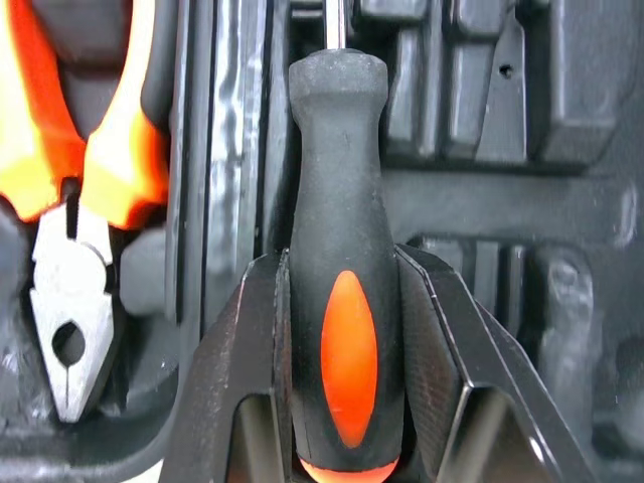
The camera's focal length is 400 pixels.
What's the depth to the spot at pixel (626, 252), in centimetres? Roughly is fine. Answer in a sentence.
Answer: The range from the camera to the spot at pixel (626, 252) is 10 cm.
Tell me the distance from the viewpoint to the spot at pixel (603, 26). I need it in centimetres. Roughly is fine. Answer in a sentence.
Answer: The spot at pixel (603, 26) lies at roughly 9 cm from the camera.
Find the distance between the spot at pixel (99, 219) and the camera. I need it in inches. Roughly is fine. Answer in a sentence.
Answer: The depth of the spot at pixel (99, 219) is 4 in.
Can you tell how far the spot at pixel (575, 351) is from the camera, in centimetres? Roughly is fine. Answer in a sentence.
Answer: The camera sees the spot at pixel (575, 351) at a depth of 9 cm.
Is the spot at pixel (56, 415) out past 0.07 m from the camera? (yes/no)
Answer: Yes.
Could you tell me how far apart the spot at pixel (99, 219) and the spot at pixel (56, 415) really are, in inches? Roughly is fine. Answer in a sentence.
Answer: The spot at pixel (56, 415) lies at a distance from the spot at pixel (99, 219) of about 2 in.
